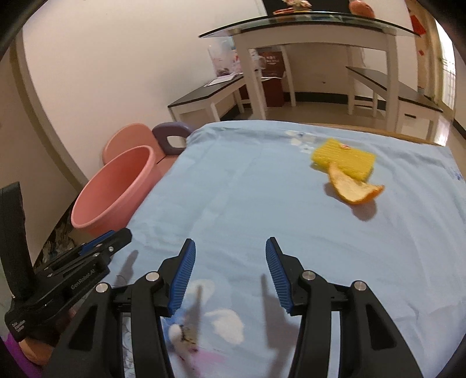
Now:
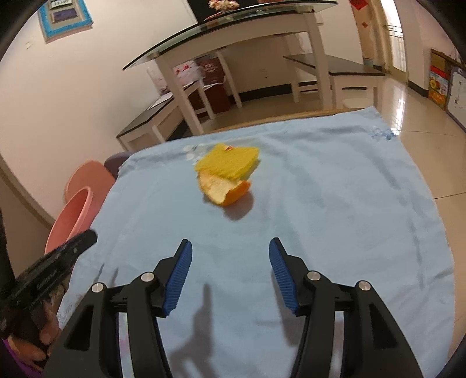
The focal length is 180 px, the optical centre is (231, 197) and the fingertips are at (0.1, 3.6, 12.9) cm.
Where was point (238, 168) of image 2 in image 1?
[364, 170]
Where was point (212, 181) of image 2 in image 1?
[338, 175]
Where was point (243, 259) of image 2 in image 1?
[377, 261]
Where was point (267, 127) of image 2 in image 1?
[371, 137]
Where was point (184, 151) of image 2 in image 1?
[288, 135]
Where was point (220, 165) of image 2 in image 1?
[344, 162]
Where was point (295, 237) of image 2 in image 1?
[415, 252]
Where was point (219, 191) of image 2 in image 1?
[345, 187]
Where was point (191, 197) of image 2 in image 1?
[307, 186]
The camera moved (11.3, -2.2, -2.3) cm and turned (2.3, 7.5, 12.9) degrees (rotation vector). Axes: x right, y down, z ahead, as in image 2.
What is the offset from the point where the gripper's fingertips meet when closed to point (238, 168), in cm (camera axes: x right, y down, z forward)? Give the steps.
Same point in image 1: (364, 170)
Lens distortion: too large to triangulate
Depth by eye ≈ 20.9 cm
Right of the camera = (x - centre x) × depth / focal length = (238 - 231) × 20.9 / 180 = 0.8 cm
Down from the camera = (y - centre y) × depth / focal length = (168 - 197) × 20.9 / 180 = -3.4 cm
From the fingertips = (right, down, depth) - fingertips = (0.8, -3.4, 20.9) - (0.1, 3.6, 12.9) = (0.7, -7.0, 8.0) cm
Between the fingers? no
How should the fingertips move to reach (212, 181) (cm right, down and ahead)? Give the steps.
Same point in image 1: (338, 175)
Lens distortion: too large to triangulate
Depth by eye ≈ 21.4 cm
Right of the camera = (x - centre x) × depth / focal length = (212 - 231) × 21.4 / 180 = -2.3 cm
Down from the camera = (y - centre y) × depth / focal length = (181 - 197) × 21.4 / 180 = -1.9 cm
From the fingertips = (right, down, depth) - fingertips = (-2.3, -1.9, 21.4) - (0.1, 3.6, 12.9) = (-2.4, -5.5, 8.5) cm
Between the fingers? no
